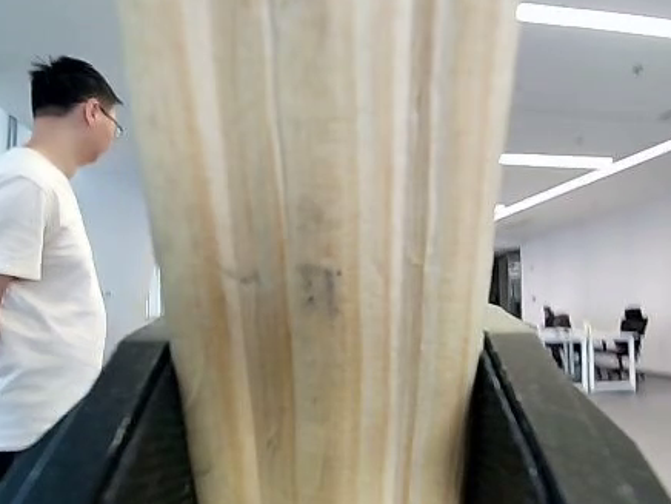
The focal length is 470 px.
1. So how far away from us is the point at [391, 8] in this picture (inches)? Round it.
The point at [391, 8] sits about 2 in away.
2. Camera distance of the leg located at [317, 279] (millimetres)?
It's about 60 mm away.
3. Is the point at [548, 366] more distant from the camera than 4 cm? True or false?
True.
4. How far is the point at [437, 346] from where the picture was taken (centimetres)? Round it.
Roughly 6 cm from the viewpoint.
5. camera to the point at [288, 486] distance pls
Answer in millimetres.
About 69 mm from the camera.
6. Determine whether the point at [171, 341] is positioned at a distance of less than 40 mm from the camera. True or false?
False.
